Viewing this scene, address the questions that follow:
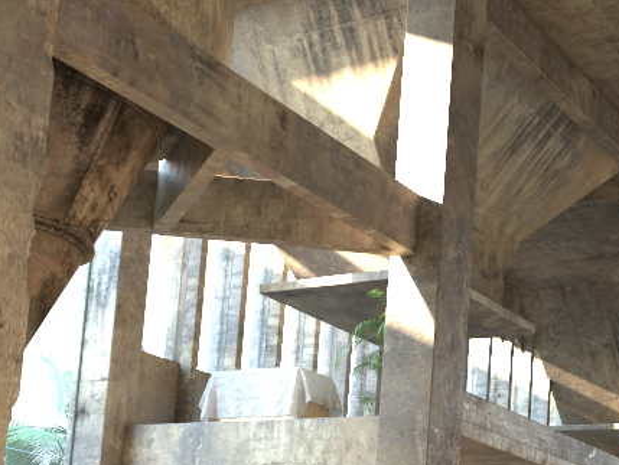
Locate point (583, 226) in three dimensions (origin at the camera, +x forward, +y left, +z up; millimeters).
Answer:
(22173, -4652, 73)

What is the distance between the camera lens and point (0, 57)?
7841mm

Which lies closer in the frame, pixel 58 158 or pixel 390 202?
pixel 58 158

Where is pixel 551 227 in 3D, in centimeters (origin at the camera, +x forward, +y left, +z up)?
(2235, -415, 5)

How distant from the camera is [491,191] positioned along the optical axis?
738 inches

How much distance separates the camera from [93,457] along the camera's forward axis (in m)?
15.5

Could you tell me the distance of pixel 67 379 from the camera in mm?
56680

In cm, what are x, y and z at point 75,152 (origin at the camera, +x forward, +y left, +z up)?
(1094, 198, 67)

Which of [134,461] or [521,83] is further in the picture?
[521,83]

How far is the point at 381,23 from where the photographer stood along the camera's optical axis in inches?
628

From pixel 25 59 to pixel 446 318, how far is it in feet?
22.1

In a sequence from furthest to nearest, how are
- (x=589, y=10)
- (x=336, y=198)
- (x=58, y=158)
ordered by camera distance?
(x=589, y=10), (x=336, y=198), (x=58, y=158)

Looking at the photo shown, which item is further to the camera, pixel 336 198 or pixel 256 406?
pixel 256 406

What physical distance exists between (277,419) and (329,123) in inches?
154

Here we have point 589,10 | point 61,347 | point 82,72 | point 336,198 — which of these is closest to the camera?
point 82,72

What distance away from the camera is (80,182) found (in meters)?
11.1

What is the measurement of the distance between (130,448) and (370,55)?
18.6ft

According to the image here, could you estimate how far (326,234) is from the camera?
540 inches

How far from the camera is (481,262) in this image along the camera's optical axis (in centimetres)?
1871

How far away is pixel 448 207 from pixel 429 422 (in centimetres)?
235

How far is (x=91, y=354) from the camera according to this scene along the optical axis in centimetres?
1606

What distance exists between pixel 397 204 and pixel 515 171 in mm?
5701

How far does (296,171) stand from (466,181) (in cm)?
294
